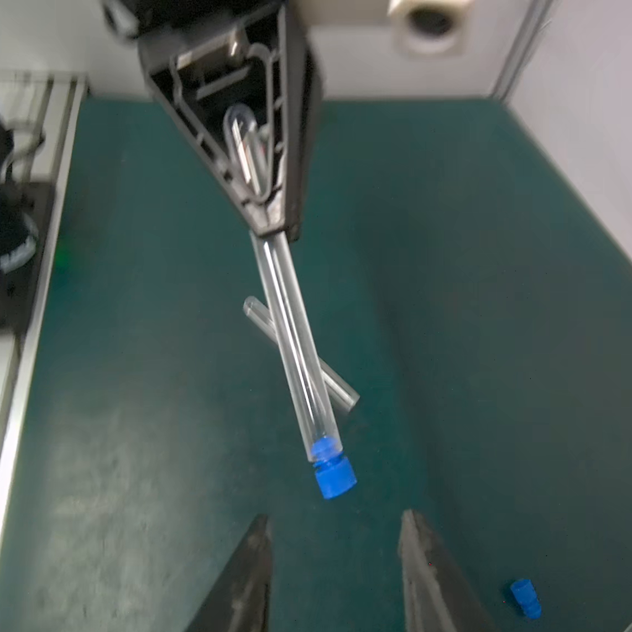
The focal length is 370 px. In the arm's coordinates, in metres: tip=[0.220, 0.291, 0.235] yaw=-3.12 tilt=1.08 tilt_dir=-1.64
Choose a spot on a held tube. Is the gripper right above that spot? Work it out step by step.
Held tube: at (295, 344)
Going straight down, the gripper lands at: (281, 578)
Error right in the picture ≈ -0.013 m, ignoring height (the point only appears right of the landing spot because of the viewpoint)
Error up in the picture ≈ 0.067 m
Picture right, in the arm's axes = (cos(yaw), sin(yaw)) = (cos(-3.12), sin(-3.12)) = (-1.000, -0.022)
Picture up, in the arm's axes = (-sin(yaw), cos(yaw)) = (0.022, -1.000)
Move = error right · picture right + error up · picture up = -0.013 · (-1.000, -0.022) + 0.067 · (0.022, -1.000) = (0.014, -0.067) m
Target = tip + move = (0.220, 0.291) + (0.014, -0.067) = (0.234, 0.224) m
Distance to move = √(0.014² + (-0.067)²) = 0.068 m
Lined up (within 0.02 m)? 0.068 ≥ 0.02, so no
